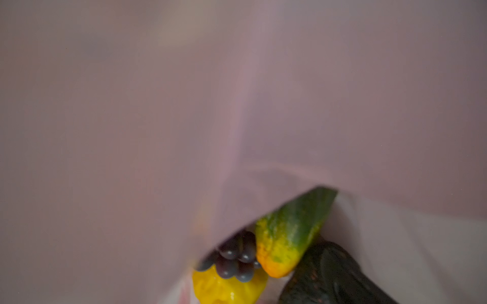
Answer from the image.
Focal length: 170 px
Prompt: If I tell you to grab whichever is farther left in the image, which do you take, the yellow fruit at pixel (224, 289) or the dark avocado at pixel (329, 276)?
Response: The yellow fruit

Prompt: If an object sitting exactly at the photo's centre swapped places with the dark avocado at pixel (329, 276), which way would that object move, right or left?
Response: Right

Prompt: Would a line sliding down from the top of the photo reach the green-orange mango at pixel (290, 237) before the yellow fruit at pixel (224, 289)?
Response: Yes

